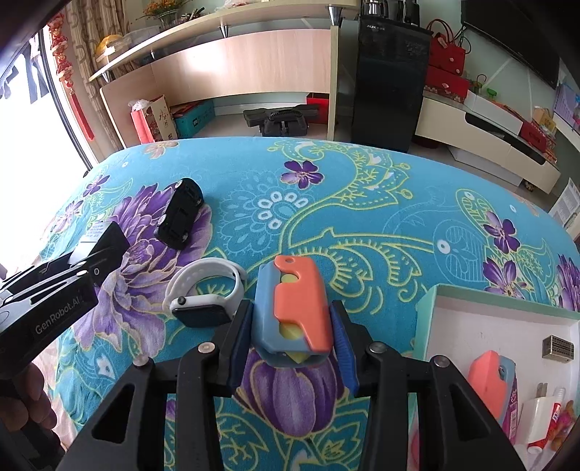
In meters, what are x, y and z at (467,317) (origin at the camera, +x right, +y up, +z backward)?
(0.142, -0.054, -0.129)

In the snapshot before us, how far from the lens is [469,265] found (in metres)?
0.154

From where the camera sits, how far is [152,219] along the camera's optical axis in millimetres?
211

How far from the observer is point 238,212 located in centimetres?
20.3

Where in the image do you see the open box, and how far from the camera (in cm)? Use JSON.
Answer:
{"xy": [428, 308], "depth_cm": 11.8}

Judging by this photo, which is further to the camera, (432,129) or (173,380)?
(432,129)

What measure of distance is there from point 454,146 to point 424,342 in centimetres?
129.7

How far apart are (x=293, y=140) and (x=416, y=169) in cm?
16.0

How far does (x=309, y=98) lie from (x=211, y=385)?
137.4 cm

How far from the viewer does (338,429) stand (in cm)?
10.3

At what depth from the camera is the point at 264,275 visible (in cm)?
12.7

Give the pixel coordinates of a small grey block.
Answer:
(558, 348)

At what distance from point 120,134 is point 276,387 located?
4.887 ft

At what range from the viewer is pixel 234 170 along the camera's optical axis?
23.8 cm

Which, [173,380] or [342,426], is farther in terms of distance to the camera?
[342,426]

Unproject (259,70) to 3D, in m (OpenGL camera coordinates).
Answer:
(-0.168, 1.005, -0.940)

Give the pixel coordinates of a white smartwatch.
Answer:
(207, 294)

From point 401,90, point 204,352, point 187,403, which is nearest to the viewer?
point 187,403

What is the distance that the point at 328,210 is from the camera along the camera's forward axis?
194 millimetres

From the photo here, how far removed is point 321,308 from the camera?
107 millimetres
